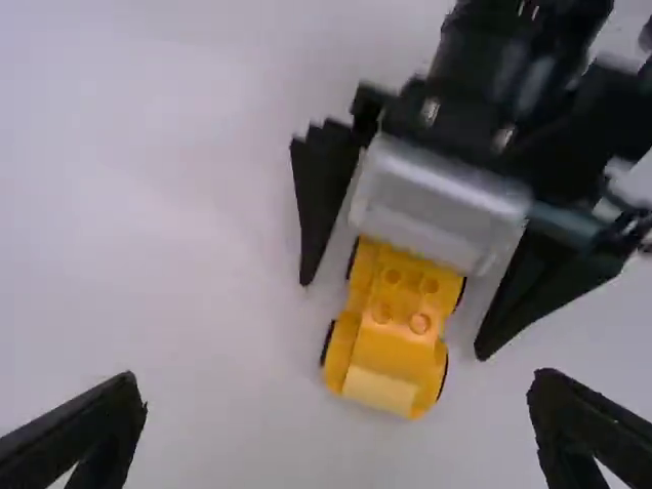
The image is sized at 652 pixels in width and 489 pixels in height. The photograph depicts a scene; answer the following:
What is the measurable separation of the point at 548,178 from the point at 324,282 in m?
0.13

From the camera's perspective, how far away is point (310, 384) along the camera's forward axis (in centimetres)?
22.3

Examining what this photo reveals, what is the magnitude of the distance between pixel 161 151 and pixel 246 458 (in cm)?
20.2

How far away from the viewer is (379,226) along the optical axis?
15.5 cm

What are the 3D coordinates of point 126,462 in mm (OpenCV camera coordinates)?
(-44, 48, 88)

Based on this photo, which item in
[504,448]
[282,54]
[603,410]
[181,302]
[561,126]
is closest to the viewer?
[603,410]

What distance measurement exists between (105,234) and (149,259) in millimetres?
36

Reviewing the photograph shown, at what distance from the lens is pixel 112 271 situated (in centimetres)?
25.1

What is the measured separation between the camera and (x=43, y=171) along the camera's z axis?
27.8 cm

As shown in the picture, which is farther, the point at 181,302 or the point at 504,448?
the point at 181,302

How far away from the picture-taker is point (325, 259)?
0.24 metres

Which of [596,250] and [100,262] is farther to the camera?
[100,262]

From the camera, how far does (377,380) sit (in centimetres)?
18.6

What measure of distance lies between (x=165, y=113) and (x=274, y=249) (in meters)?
0.13

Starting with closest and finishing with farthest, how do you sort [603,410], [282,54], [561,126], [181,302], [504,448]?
[603,410] < [561,126] < [504,448] < [181,302] < [282,54]

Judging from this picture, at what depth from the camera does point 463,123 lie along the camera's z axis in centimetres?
14.8

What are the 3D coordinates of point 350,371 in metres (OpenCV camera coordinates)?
(0.011, 0.059, 0.186)

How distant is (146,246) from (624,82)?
0.25 meters

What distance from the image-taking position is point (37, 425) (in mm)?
68

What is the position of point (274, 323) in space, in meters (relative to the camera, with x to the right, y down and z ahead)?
(-0.030, 0.046, 0.234)

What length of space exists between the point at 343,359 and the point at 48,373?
177 millimetres

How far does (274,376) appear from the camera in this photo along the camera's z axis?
225 mm

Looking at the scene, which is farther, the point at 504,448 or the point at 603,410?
the point at 504,448
